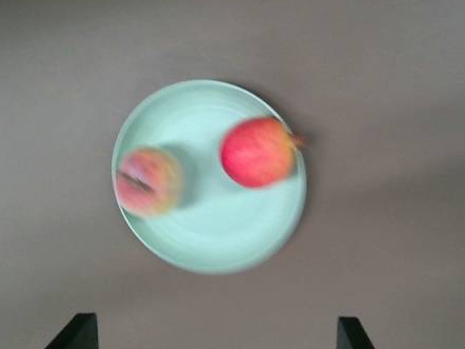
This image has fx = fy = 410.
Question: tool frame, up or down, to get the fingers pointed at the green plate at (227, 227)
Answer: down

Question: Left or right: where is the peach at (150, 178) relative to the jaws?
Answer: left

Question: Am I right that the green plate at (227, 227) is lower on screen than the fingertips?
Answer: no

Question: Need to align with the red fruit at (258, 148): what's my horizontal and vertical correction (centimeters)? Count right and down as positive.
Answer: (2.4, -5.8)

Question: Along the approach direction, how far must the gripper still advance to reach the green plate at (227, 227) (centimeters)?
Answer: 33.4

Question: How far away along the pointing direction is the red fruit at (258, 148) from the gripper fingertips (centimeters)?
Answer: 25.1

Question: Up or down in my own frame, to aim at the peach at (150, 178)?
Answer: up

